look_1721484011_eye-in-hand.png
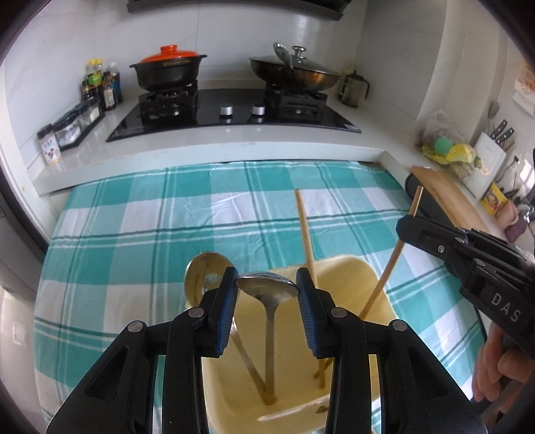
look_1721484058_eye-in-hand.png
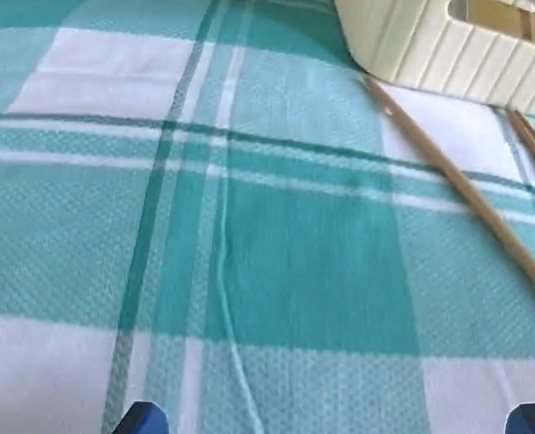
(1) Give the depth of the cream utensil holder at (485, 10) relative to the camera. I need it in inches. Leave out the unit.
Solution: 8.9
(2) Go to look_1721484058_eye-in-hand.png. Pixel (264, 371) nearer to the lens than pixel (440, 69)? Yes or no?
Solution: Yes.
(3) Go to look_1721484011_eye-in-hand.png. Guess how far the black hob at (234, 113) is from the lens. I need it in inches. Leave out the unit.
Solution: 20.4
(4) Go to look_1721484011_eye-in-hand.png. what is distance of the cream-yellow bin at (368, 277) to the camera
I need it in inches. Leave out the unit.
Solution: 6.5
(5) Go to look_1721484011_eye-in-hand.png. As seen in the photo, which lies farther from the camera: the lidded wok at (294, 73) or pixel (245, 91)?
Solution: pixel (245, 91)
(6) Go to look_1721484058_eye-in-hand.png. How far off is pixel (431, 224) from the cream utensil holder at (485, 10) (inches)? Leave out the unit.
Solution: 4.8
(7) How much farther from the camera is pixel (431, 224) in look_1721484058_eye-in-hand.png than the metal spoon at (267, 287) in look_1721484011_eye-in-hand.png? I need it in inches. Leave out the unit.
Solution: 3.6
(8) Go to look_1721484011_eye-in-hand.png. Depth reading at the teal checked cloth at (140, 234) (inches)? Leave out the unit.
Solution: 11.9
